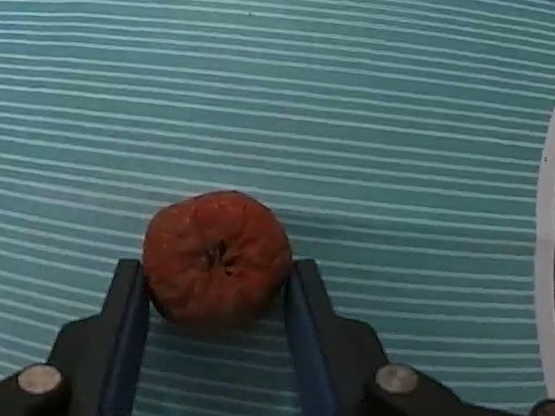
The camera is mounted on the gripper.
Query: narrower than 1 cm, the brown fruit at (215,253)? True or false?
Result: false
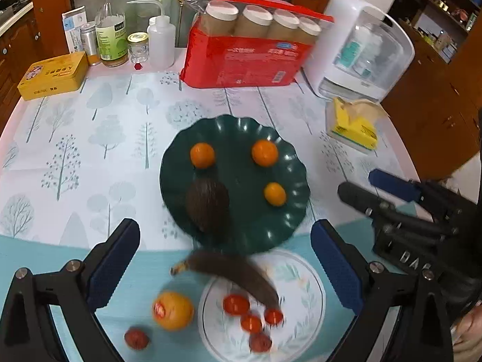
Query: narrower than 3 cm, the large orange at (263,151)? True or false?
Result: false
